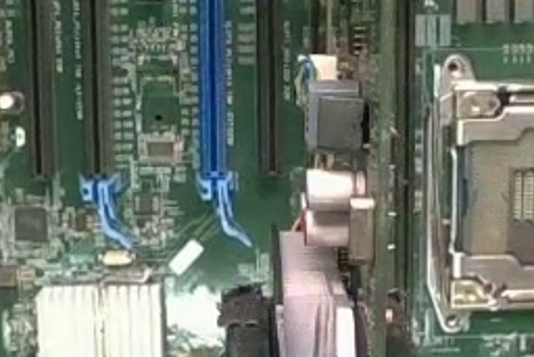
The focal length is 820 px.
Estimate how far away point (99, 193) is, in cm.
28.5
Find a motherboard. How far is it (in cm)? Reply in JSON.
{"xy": [149, 55], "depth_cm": 29.3}
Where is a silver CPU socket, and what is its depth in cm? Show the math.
Pixel: (528, 159)
Opposite edges: (529, 84), (529, 310)
Size in the image = 310 - 84 = 226 px
Physical size ≈ 8.3 cm
Distance = focal length · physical size / size in the image = 820 · 8.3 / 226 = 30.1 cm
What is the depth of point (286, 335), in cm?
12.7
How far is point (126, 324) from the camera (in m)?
0.297
